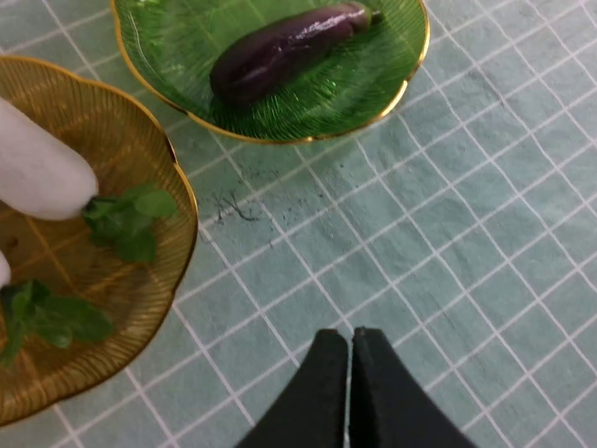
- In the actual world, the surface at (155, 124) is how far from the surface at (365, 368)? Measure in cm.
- 34.1 cm.
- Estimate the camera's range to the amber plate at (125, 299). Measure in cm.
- 40.0 cm.
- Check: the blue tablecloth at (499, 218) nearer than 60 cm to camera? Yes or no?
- Yes.
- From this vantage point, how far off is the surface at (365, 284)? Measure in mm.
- 429 mm.
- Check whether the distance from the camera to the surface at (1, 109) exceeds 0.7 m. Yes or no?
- No.
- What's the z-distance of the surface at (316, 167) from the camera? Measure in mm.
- 450 mm.
